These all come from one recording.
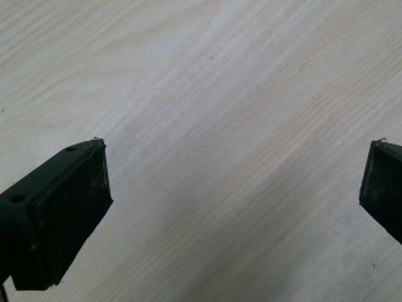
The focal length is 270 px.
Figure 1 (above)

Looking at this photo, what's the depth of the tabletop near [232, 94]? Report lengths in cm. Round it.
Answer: Around 14cm.
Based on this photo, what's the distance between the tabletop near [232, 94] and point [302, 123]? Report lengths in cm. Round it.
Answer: Around 4cm.
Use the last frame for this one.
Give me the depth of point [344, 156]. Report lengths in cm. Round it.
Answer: Around 13cm.
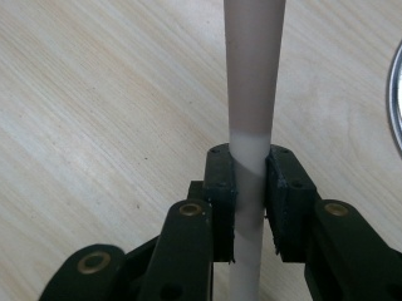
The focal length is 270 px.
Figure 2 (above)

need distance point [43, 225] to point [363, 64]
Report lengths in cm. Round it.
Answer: Around 22cm.
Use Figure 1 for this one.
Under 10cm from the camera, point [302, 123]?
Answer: No.
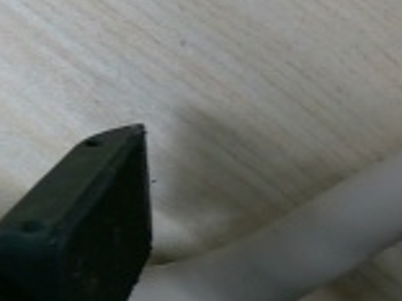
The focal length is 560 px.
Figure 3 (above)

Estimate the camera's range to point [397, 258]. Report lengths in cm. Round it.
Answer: Around 11cm.
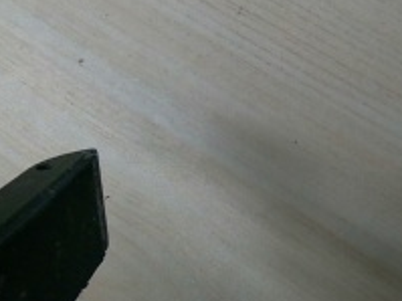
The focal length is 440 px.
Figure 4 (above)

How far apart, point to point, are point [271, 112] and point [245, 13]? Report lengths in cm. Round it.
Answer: Around 3cm.
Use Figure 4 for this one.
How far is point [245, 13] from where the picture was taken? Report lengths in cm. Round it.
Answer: Around 12cm.
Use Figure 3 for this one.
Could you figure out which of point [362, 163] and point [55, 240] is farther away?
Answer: Point [362, 163].
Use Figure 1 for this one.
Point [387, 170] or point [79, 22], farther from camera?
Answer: Point [79, 22].
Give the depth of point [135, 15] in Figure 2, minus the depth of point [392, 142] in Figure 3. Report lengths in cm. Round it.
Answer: 7cm.
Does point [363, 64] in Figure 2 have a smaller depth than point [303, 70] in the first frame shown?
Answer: No.
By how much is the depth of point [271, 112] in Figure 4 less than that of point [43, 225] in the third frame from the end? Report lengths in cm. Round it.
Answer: 5cm.
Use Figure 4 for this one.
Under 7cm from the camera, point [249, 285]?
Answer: No.
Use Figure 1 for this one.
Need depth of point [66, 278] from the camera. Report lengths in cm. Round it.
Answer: Around 13cm.
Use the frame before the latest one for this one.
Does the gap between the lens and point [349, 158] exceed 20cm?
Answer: No.
